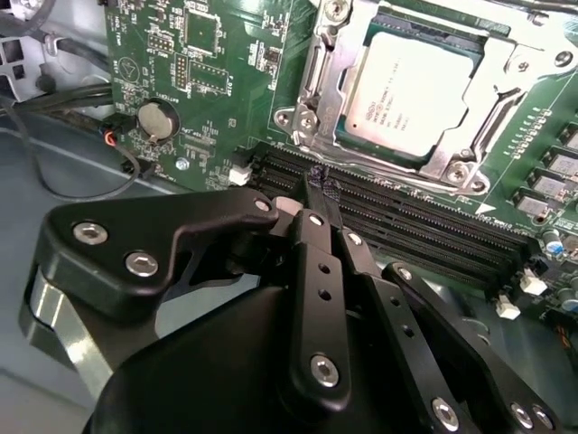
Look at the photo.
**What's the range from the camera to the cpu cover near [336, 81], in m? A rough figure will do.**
Approximately 0.15 metres

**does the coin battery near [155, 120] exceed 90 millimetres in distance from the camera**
Yes

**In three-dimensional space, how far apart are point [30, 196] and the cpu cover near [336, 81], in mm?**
Approximately 170 millimetres

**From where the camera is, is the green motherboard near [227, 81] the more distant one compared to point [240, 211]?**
Yes

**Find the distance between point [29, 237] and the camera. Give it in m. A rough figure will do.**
Approximately 0.17 metres

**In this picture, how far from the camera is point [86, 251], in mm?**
Approximately 66 millimetres

